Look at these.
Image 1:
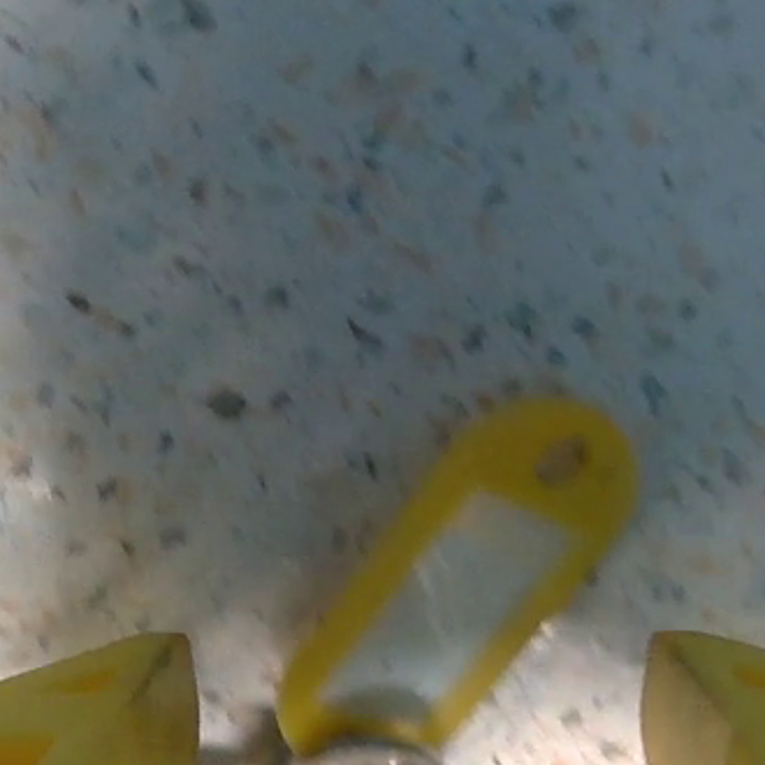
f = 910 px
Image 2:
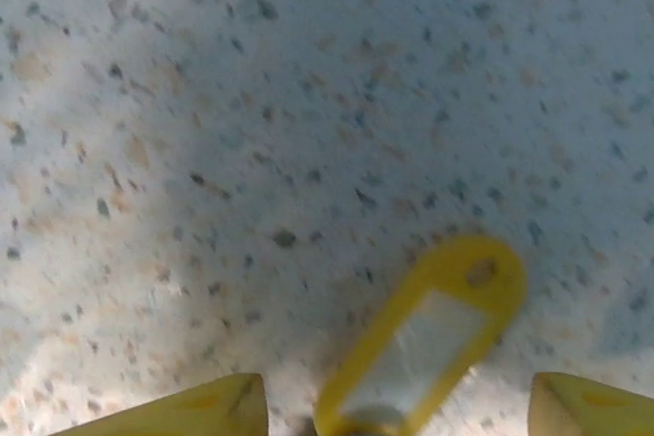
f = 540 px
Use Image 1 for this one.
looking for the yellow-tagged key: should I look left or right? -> Right.
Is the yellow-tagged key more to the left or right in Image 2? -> Right.
